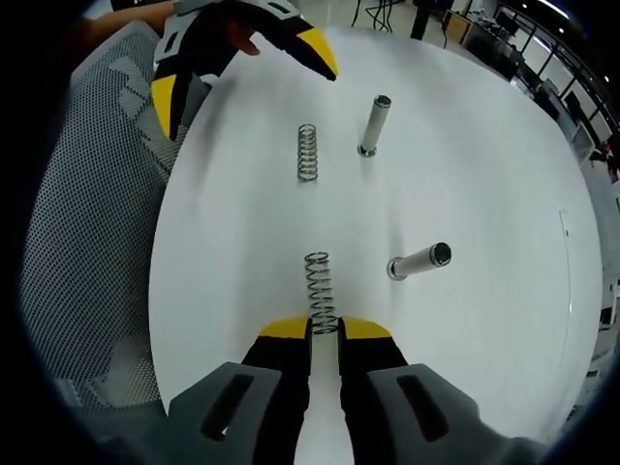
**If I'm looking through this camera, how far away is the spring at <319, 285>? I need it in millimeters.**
133 millimeters

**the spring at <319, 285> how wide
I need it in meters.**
0.015 meters

